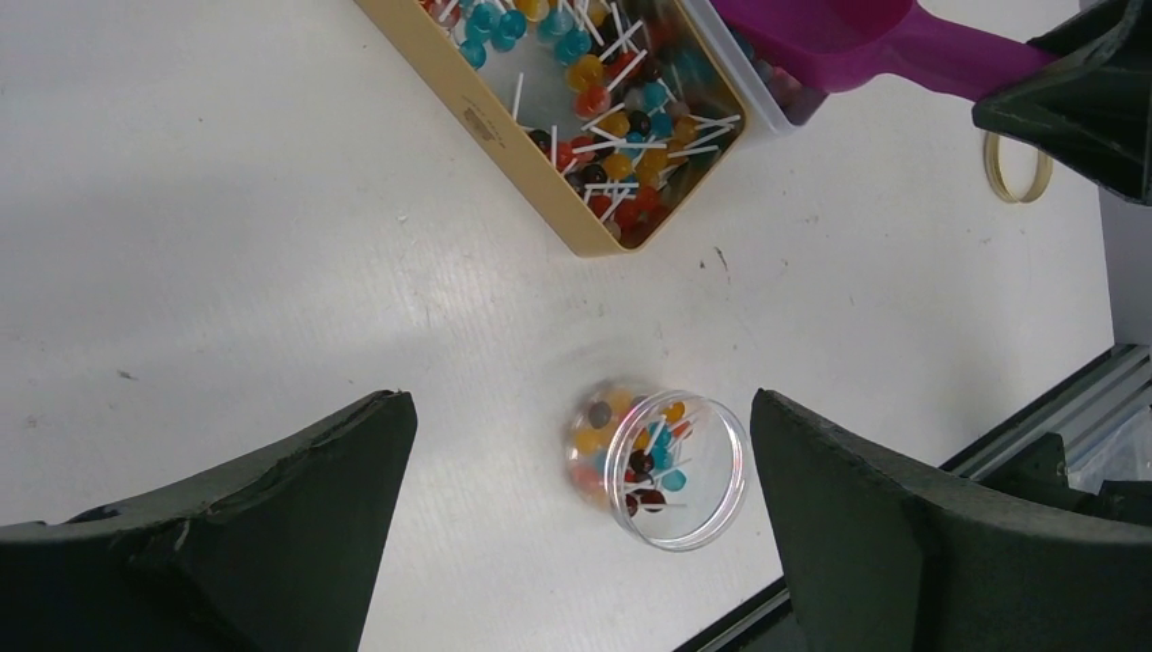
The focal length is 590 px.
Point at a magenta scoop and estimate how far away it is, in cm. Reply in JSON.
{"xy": [841, 41], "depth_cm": 28.3}
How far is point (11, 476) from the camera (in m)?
0.231
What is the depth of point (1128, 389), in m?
0.630
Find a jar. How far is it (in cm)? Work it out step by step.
Position in the image: (658, 442)
Opposite edges: (567, 452), (744, 482)
Size in pixels = √((744 - 567)² + (482 - 452)²) = 180 px
Physical size ≈ 11.1 cm
Depth = focal length × physical size / size in pixels = 590 × 11.1 / 180 = 36.4 cm
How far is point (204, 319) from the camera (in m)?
0.257
